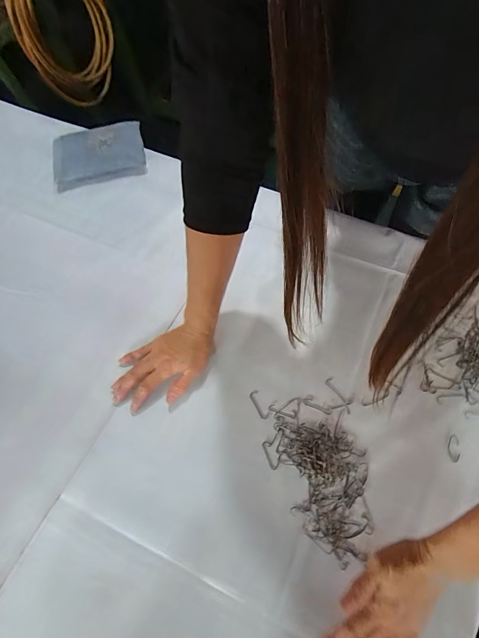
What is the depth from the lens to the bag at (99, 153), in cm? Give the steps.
Edges: (52, 165), (143, 145)
True size parallel to the image plane: about 17.2 cm
Size in the image = sqrt((143 - 52)^2 + (165 - 145)^2) = 93 px
Focal length: about 330 px
Depth = focal length * true size / size in the image = 330 * 17.2 / 93 = 61.0 cm
